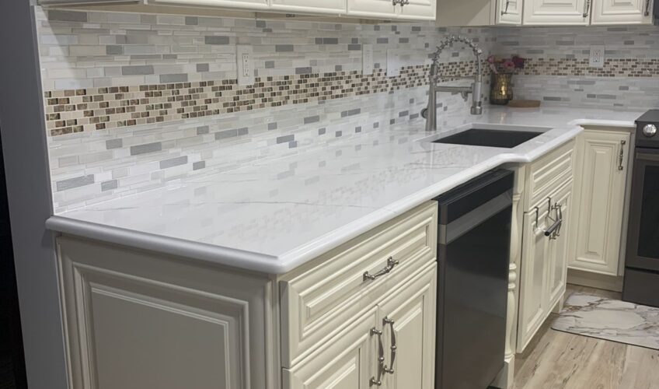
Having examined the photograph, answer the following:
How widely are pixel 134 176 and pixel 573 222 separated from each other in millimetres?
2377

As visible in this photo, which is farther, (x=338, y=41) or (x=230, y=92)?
(x=338, y=41)

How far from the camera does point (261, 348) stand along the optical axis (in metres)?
1.23

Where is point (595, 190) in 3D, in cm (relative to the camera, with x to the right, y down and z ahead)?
(131, -2, 332)

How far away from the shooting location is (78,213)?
1.49 meters

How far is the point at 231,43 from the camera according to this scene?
1924mm

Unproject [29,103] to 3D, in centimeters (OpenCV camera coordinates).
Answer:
(-65, -20, 145)

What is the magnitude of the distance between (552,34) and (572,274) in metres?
1.35

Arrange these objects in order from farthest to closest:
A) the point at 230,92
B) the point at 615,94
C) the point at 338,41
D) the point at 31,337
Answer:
1. the point at 615,94
2. the point at 338,41
3. the point at 230,92
4. the point at 31,337

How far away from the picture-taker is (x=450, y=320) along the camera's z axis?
188 centimetres

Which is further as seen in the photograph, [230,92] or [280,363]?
[230,92]

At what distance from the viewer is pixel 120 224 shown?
1.39 m

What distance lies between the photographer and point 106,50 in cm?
156

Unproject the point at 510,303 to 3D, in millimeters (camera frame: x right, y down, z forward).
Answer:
(640, 382, 2379)

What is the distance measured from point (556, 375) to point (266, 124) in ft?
4.82

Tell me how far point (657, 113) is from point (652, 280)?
0.84 m

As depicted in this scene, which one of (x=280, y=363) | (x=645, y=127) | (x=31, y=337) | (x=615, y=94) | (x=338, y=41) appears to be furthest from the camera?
(x=615, y=94)

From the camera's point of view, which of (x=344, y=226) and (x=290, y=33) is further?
(x=290, y=33)

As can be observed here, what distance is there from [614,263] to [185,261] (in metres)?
2.67

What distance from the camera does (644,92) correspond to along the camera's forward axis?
3652mm

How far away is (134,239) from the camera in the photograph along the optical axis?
4.27ft

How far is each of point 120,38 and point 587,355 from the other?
2161 millimetres

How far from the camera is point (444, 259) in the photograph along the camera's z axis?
1.82 m
